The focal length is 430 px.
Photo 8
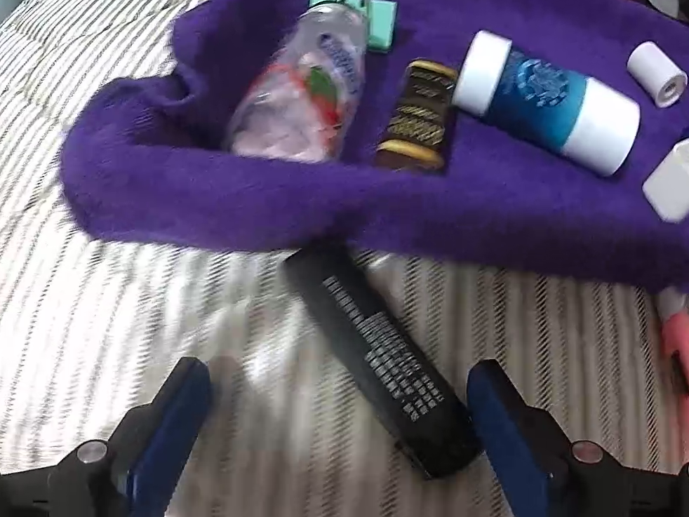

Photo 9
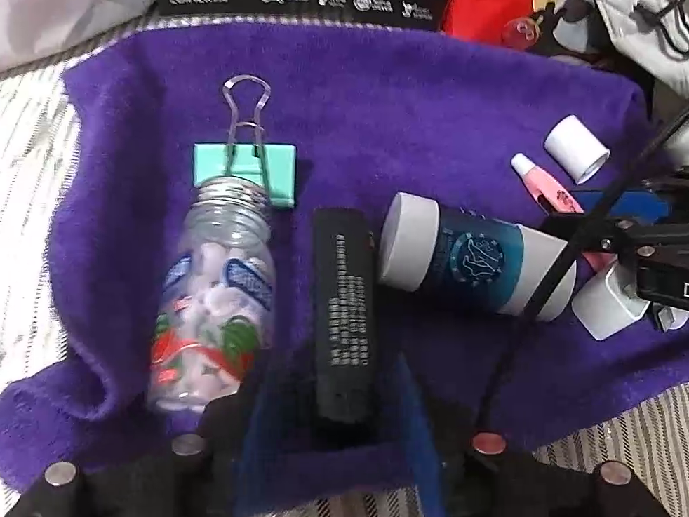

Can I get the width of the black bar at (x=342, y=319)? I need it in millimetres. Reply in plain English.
19 millimetres wide.
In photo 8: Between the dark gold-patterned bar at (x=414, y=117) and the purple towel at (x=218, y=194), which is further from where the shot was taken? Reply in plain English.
The dark gold-patterned bar lies farther out.
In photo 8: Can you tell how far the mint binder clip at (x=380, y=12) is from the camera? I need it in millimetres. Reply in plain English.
I'd say 181 millimetres.
